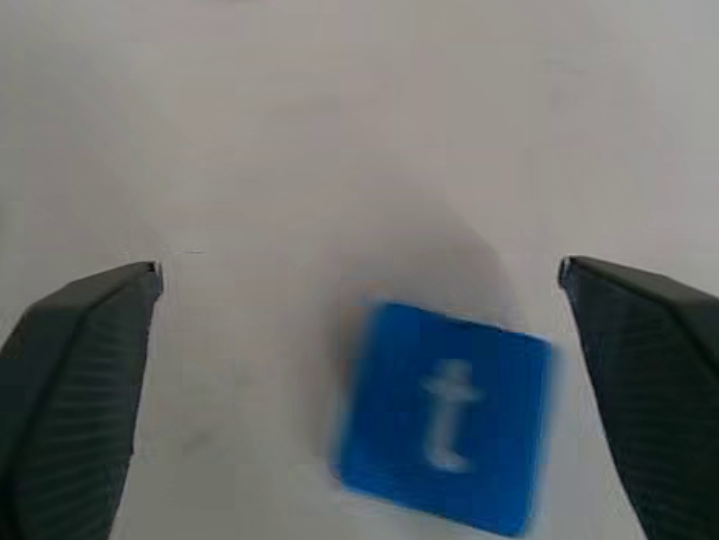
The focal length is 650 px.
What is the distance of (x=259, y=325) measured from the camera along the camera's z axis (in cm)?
11.2

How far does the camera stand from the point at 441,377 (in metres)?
0.100

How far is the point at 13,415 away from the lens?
6.0 cm

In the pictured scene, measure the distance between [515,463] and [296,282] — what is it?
46 millimetres

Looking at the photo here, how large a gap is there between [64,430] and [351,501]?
5.2 cm

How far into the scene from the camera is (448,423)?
0.098 meters

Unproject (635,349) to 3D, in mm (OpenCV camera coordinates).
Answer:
(34, 10, 82)

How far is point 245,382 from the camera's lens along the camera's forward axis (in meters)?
0.108

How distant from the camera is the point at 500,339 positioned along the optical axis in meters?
0.102

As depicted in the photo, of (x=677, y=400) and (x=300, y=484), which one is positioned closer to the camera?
(x=677, y=400)

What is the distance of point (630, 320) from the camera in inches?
3.29

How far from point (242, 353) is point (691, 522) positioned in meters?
0.068

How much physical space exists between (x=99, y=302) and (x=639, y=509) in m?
0.071

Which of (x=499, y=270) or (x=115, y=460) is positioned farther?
(x=499, y=270)

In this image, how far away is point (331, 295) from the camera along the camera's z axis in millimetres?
115

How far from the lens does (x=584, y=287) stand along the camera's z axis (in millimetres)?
93

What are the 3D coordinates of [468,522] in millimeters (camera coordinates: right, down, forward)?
(15, 35, 94)

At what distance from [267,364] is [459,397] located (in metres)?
0.032

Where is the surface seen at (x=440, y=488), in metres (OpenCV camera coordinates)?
(0.011, 0.031, 0.095)

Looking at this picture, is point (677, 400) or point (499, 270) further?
point (499, 270)

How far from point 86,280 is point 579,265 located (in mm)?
70
